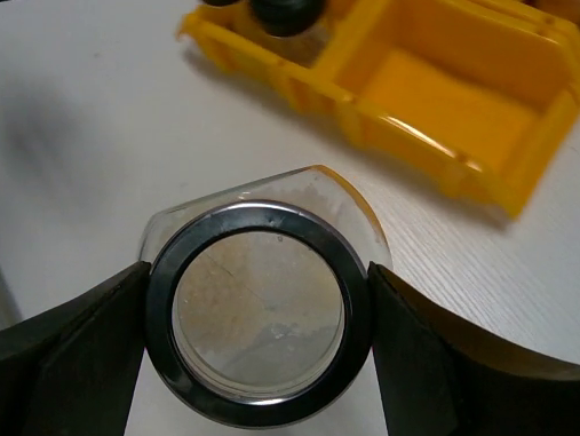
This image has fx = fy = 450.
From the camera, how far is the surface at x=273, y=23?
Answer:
approx. 34.2 centimetres
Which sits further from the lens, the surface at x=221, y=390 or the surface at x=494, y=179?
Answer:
the surface at x=494, y=179
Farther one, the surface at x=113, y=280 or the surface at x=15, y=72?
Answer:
the surface at x=15, y=72
